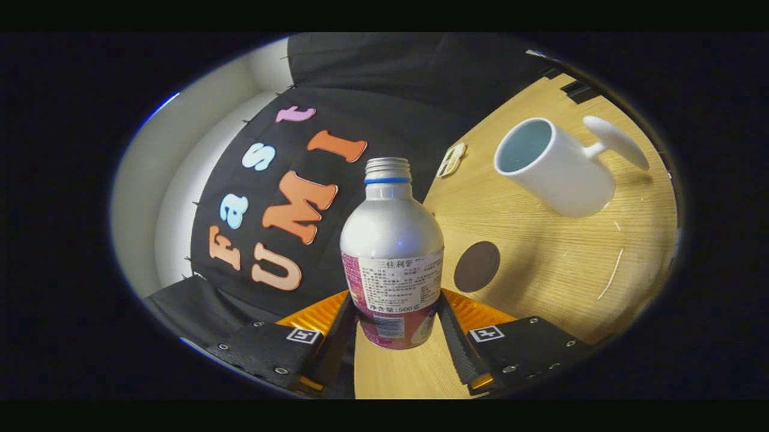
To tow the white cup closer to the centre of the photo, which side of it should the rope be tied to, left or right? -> Left
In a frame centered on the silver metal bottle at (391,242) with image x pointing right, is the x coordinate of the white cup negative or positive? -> Positive
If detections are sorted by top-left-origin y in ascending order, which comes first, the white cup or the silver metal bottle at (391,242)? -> The white cup
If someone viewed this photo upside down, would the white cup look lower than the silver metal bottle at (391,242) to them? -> Yes
